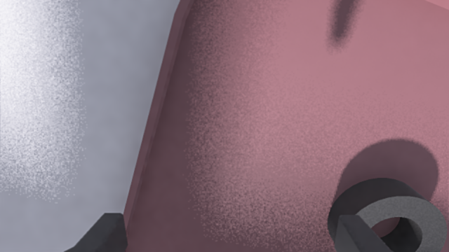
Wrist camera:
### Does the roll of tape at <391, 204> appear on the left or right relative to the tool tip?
right

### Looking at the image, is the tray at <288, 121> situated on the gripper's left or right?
right

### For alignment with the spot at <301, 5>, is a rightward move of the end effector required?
yes

